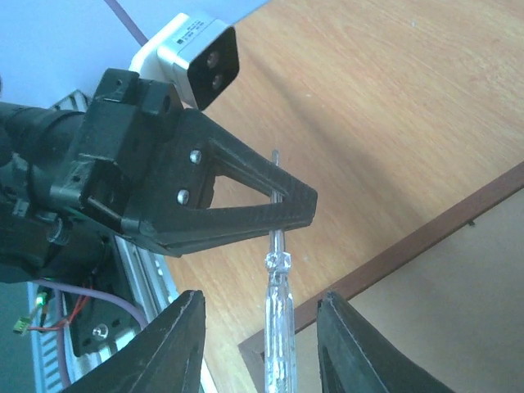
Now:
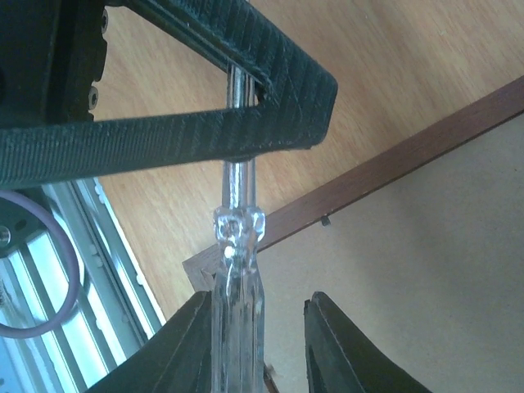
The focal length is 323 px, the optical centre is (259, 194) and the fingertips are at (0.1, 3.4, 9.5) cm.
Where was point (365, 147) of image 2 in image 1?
[362, 257]
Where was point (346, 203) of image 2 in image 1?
[353, 294]
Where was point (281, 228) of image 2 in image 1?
[307, 315]
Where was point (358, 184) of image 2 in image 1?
[359, 279]
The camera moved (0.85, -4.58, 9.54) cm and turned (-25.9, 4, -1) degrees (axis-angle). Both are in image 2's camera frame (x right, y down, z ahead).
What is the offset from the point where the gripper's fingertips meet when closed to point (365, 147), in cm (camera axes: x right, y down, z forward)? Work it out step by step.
Same point in image 1: (362, 257)
Lens distortion: small
Corrected for the turn = (362, 257) rotated by (25.9, -4, 1) degrees = (339, 110)
Disparity in y = 110 − 147 = -37 px
Pixels from centre = 110 − 194 = -84 px
Depth = (focal length × move down − pixels from centre × move ahead) / disparity = (323 × (-4.58) − (-84) × 9.54) / (-37) = (-1479.34 − (-801.36)) / (-37) = -677.98 / (-37) = 18.3 cm
Right of the camera = (x − centre x) × depth / focal length = (365 − 259) × 18.3 / 323 = 6.0 cm
Down from the camera = (y − centre y) × depth / focal length = (147 − 194) × 18.3 / 323 = -2.7 cm
Offset = (right, down, depth) − fingertips = (6.0, -2.7, 18.3) − (0.1, 3.4, 9.5) = (5.9, -6.1, 8.8) cm
Between the fingers? no
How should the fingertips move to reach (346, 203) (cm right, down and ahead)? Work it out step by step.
Same point in image 1: (353, 294)
Lens distortion: small
Corrected for the turn = (353, 294) rotated by (25.9, -4, 1) degrees = (325, 145)
Disparity in y = 145 − 203 = -58 px
Pixels from centre = 145 − 194 = -49 px
Depth = (focal length × move down − pixels from centre × move ahead) / disparity = (323 × (-4.58) − (-49) × 9.54) / (-58) = (-1479.34 − (-467.46)) / (-58) = -1011.88 / (-58) = 17.4 cm
Right of the camera = (x − centre x) × depth / focal length = (346 − 259) × 17.4 / 323 = 4.7 cm
Down from the camera = (y − centre y) × depth / focal length = (203 − 194) × 17.4 / 323 = 0.5 cm
Offset = (right, down, depth) − fingertips = (4.7, 0.5, 17.4) − (0.1, 3.4, 9.5) = (4.6, -2.9, 7.9) cm
Between the fingers? no
